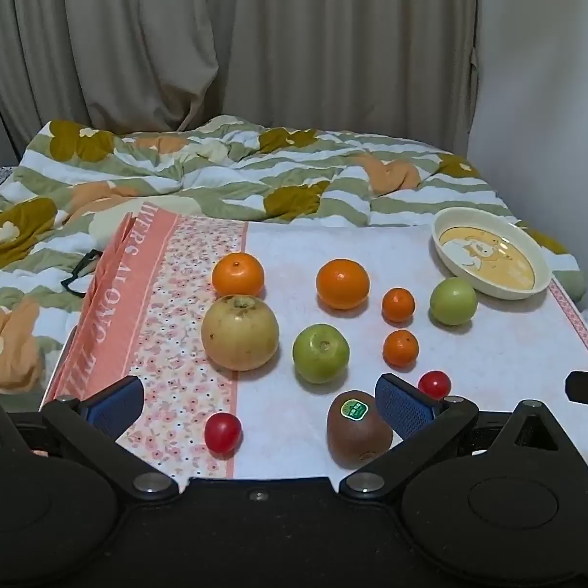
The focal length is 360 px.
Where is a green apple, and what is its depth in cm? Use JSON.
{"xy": [320, 354], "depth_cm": 30.3}
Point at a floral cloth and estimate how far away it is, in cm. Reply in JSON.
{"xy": [182, 327], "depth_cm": 38.3}
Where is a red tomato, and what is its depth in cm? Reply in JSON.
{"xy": [223, 434], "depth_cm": 27.3}
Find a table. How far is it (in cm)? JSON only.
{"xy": [477, 346], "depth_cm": 34.8}
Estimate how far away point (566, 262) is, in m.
0.586
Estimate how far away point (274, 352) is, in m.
0.335
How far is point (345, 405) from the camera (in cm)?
27.1
